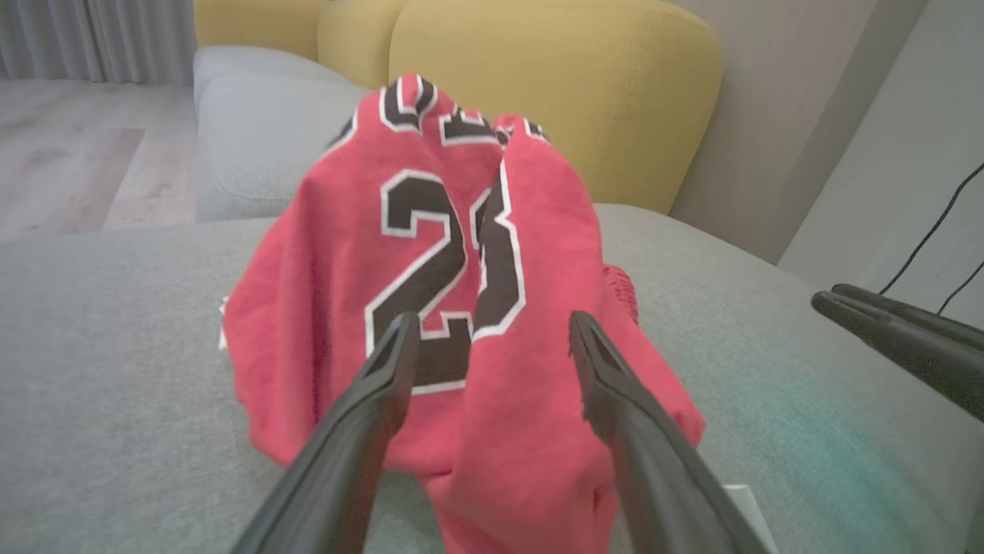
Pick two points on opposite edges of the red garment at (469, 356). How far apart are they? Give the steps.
Real size ≈ 12.7 cm
Edge pixels: (394, 470), (583, 185)
Size in pixels = √((583 - 394)² + (470 - 185)²) = 342 px
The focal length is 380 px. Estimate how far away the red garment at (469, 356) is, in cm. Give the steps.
Distance from the camera = focal length · real size / size in pixels = 380 · 12.7 / 342 = 14.1 cm
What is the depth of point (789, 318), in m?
0.345
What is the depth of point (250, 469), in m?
0.137
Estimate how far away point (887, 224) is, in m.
0.761
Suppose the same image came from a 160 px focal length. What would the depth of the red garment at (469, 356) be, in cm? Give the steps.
Distance from the camera = focal length · real size / size in pixels = 160 · 12.7 / 342 = 5.9 cm
